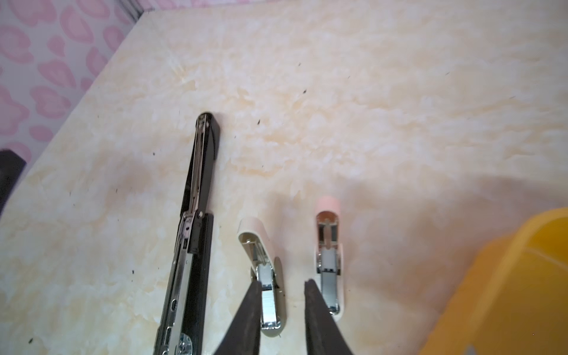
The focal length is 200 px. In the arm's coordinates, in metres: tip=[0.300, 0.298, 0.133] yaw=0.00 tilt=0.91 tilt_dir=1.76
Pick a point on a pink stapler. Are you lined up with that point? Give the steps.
Pink stapler: at (328, 255)
Where the gripper would land if lowered vertically: (308, 281)
Error right in the picture ~ 0.023 m
Error up in the picture ~ 0.022 m
Picture right, in the arm's axes = (cos(yaw), sin(yaw)) = (cos(0.00), sin(0.00)) = (1.000, 0.000)
Picture up, in the arm's axes = (-sin(yaw), cos(yaw)) = (0.000, 1.000)
Move = error right * picture right + error up * picture up = 0.023 * (1.000, 0.000) + 0.022 * (0.000, 1.000) = (0.023, 0.022) m
Goal = tip + move = (0.300, 0.298) + (0.023, 0.022) = (0.323, 0.320) m
Distance to move = sqrt(0.023**2 + 0.022**2) = 0.032 m
Lined up (within 0.02 m)? 0.032 >= 0.02, so no
